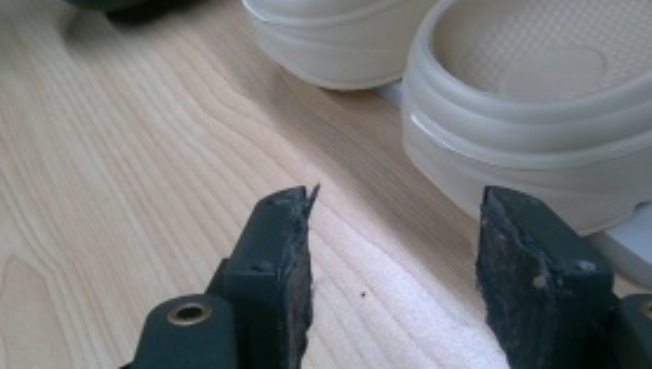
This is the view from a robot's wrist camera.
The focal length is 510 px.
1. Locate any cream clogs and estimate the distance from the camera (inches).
column 516, row 50, 6.9 inches
